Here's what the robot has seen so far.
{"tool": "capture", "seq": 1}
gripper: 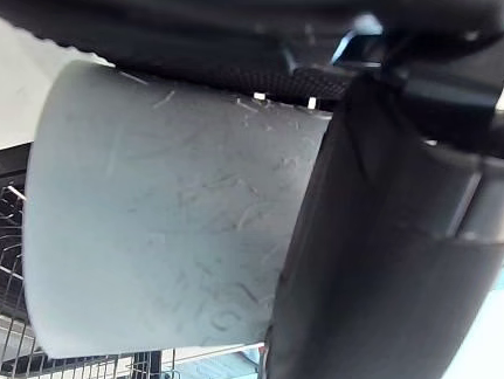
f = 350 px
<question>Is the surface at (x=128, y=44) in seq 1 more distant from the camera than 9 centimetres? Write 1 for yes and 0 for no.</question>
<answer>0</answer>
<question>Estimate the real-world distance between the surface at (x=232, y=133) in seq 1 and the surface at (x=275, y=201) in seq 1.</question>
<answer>2.0 centimetres</answer>
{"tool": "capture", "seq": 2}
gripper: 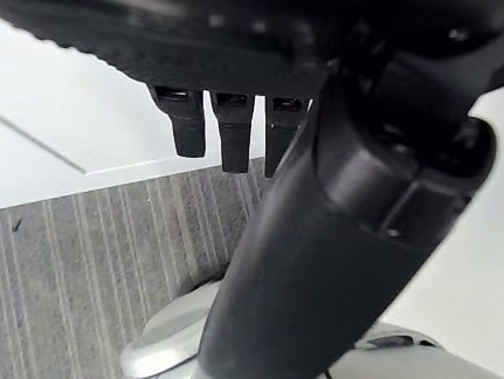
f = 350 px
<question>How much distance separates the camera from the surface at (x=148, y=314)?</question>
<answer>61.0 centimetres</answer>
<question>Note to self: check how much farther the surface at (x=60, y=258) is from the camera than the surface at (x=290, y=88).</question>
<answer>54.2 centimetres</answer>
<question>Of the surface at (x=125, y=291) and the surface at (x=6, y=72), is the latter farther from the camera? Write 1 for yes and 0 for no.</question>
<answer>0</answer>
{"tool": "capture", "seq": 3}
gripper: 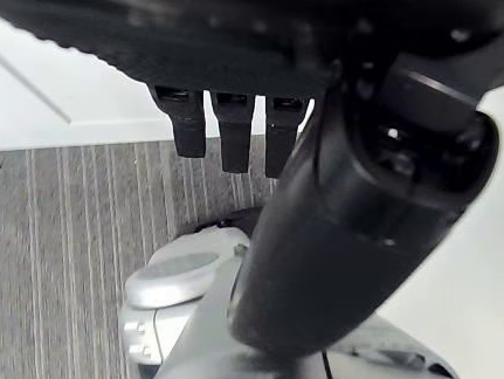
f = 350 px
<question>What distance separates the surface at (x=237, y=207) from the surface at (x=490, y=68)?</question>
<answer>56.9 centimetres</answer>
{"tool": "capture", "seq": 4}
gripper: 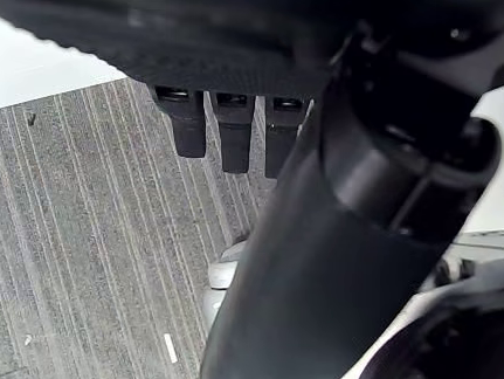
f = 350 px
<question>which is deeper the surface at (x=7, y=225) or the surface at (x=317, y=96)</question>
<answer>the surface at (x=7, y=225)</answer>
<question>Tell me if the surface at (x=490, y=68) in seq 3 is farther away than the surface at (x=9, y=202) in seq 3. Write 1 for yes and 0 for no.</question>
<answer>0</answer>
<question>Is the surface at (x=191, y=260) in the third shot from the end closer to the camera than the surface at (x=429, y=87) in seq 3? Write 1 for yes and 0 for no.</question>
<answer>0</answer>
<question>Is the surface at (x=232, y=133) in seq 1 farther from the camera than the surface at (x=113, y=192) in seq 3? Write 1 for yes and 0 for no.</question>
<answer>0</answer>
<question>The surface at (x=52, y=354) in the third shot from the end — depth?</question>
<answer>59.3 centimetres</answer>
